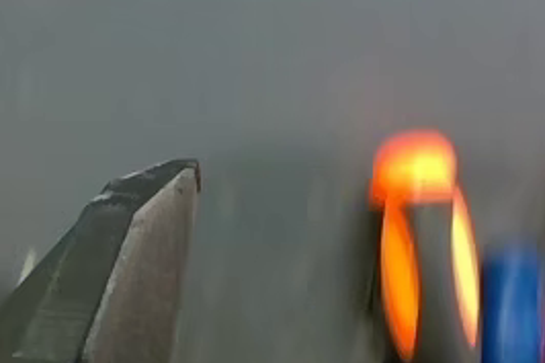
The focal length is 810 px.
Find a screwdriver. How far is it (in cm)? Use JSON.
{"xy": [425, 249], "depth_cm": 19.7}
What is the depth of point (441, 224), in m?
0.198
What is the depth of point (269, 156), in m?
0.213
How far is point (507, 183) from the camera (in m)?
0.242
